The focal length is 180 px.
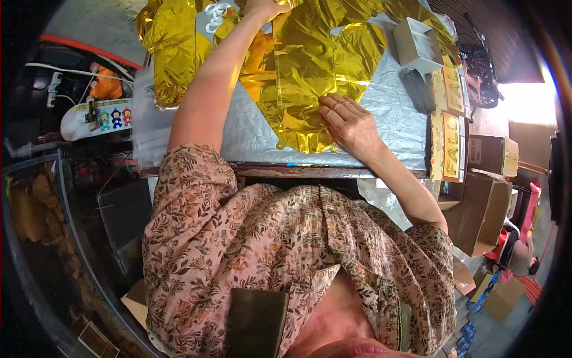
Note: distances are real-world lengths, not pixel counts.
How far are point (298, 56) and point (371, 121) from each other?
20.2cm

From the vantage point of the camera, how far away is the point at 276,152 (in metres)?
0.361

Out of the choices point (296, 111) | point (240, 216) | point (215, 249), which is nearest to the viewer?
point (215, 249)

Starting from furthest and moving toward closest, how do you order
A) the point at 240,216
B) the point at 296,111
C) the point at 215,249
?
the point at 296,111 → the point at 240,216 → the point at 215,249

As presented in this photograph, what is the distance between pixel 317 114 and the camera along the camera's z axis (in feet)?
1.139

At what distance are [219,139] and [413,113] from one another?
424 mm

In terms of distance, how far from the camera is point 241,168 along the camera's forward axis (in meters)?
0.370

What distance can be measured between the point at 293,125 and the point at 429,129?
33.7 cm

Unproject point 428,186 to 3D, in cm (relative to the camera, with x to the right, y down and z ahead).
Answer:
(84.9, 4.5, 81.2)

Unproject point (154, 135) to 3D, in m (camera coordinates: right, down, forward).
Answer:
(-0.307, -0.102, 0.356)

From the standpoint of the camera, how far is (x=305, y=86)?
34.0cm

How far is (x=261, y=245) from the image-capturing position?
0.632 feet

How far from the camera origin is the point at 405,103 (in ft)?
1.086

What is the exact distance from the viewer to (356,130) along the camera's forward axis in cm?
28.0

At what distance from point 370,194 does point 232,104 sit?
100.5 centimetres

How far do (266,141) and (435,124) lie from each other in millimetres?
419

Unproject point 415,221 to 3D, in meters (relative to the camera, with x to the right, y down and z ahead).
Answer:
(0.289, 0.094, 0.313)

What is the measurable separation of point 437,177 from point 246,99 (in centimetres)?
48.3

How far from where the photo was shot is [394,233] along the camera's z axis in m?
0.298

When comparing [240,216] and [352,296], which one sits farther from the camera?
[240,216]

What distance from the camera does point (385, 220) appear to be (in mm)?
340

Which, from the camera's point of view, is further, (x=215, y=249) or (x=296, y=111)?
(x=296, y=111)
